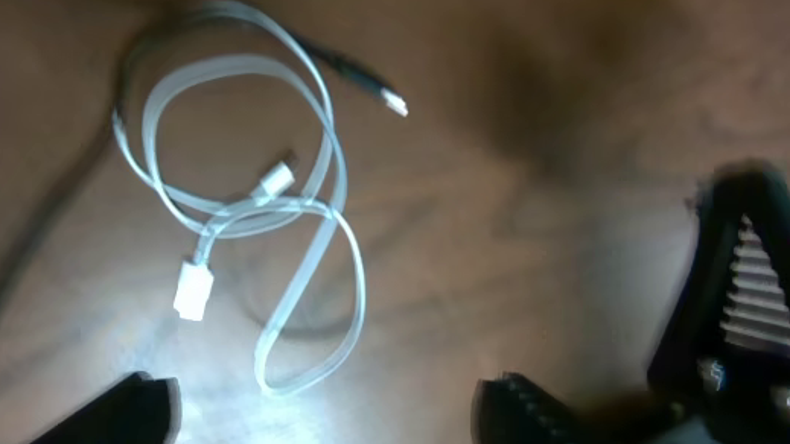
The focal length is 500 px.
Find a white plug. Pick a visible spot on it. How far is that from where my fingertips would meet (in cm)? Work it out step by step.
Where the fingertips would meet: pixel (322, 402), depth ≈ 9.5 cm
White plug: pixel (194, 286), depth ≈ 26.4 cm
Ahead = object depth − fingertip depth = 26.4 − 9.5 = 16.9 cm
Right of the fingertips ≈ -7.0 cm
Down from the fingertips ≈ -0.2 cm
Total distance = √(ahead² + right² + down²) = √(16.9² + (-7.0)² + (-0.2)²) = 18.3 cm
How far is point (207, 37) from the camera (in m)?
0.248
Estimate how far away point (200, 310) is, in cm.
26.7
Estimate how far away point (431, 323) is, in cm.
30.5
